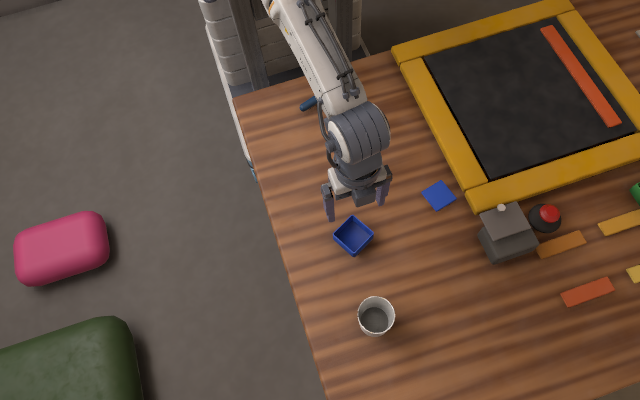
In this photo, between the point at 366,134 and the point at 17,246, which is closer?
the point at 366,134

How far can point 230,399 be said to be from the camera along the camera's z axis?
1545 mm

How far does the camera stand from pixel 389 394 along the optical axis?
862 mm

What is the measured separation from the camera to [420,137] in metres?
1.073

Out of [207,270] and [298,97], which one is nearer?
[298,97]

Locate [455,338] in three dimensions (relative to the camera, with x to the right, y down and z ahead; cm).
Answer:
(25.1, 25.7, 89.6)

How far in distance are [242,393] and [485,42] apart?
1.250m

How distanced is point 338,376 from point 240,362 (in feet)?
2.620

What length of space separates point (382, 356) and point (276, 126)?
54.8 cm

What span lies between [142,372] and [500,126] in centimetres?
133.4

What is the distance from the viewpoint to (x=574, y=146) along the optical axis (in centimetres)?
101.9

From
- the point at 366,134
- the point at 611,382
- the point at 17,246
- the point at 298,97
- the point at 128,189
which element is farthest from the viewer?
the point at 128,189

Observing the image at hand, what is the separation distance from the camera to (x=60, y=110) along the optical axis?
6.703 ft

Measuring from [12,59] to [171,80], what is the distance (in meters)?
0.758

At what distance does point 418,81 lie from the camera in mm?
1108

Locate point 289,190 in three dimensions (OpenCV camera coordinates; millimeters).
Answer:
(-65, -20, 1037)

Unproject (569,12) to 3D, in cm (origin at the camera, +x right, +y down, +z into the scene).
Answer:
(60.3, -45.3, 116.8)

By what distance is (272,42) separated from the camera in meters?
1.639

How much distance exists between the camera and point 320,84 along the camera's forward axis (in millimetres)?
593

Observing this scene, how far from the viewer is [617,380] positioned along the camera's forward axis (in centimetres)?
85.3

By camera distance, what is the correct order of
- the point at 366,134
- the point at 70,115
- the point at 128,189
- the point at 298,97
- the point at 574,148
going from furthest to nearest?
1. the point at 70,115
2. the point at 128,189
3. the point at 298,97
4. the point at 574,148
5. the point at 366,134

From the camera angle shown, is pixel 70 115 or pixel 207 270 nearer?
pixel 207 270

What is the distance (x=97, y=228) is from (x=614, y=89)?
5.285 feet
